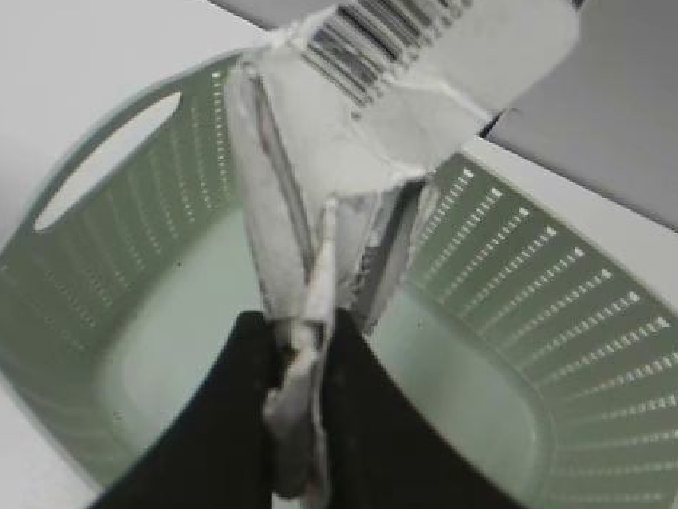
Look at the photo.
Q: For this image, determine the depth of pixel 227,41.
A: 343 millimetres.
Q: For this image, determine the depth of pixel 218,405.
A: 89 millimetres.
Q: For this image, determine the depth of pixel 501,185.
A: 232 millimetres.
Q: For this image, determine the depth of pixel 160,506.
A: 68 millimetres.
